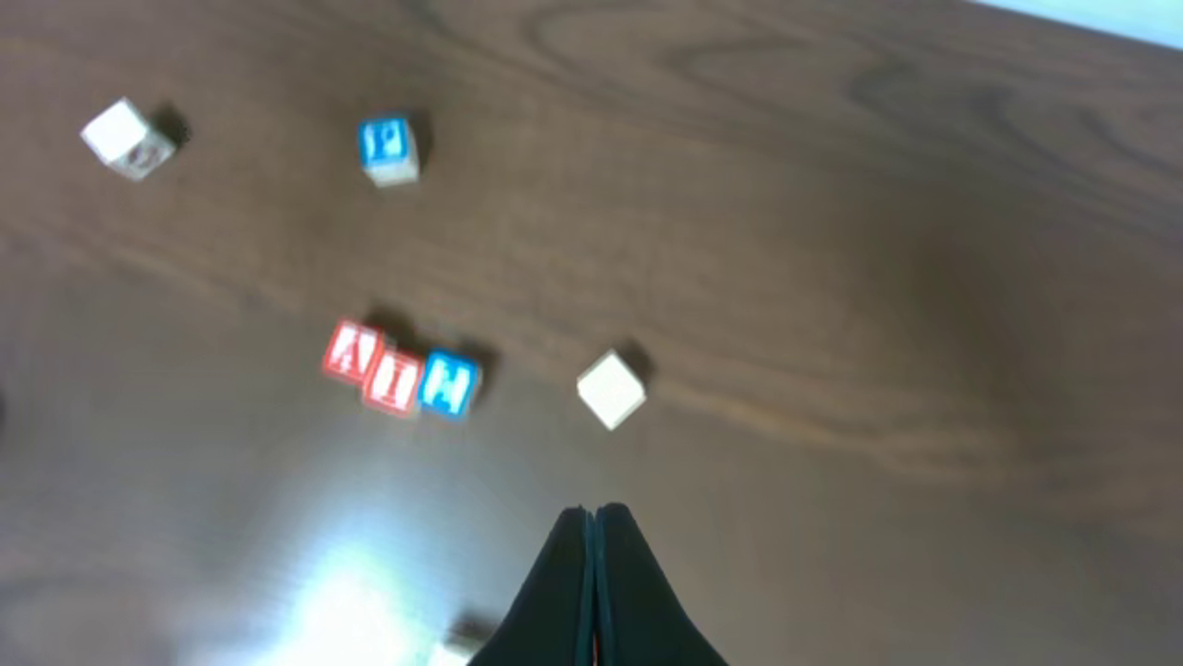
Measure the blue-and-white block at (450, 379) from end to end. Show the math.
True size ≈ 3.5 cm
Edges: (441, 412), (457, 356)
Apparent size = √((457 − 441)² + (412 − 356)²) = 58 px
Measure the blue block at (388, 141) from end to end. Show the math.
True size ≈ 3.0 cm
Edges: (361, 144), (407, 139)
Apparent size = √((407 − 361)² + (144 − 139)²) = 46 px
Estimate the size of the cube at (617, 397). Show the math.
True size ≈ 3.5 cm
Edges: (592, 368), (631, 413)
Apparent size = √((631 − 592)² + (413 − 368)²) = 60 px
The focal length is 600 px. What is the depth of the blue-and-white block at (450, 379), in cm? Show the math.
Depth = focal length × true size / apparent size = 600 × 3.5 / 58 = 36.2 cm
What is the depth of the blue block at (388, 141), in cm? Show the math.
Depth = focal length × true size / apparent size = 600 × 3.0 / 46 = 39.1 cm
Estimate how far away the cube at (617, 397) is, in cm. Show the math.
Depth = focal length × true size / apparent size = 600 × 3.5 / 60 = 35.0 cm
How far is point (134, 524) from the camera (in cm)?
37.3
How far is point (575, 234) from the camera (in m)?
0.41
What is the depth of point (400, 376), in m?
0.36
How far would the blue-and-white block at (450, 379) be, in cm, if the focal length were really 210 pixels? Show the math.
Depth = focal length × true size / apparent size = 210 × 3.5 / 58 = 12.7 cm
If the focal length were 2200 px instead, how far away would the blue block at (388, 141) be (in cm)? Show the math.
Depth = focal length × true size / apparent size = 2200 × 3.0 / 46 = 143.5 cm
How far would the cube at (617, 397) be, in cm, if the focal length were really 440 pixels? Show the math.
Depth = focal length × true size / apparent size = 440 × 3.5 / 60 = 25.7 cm
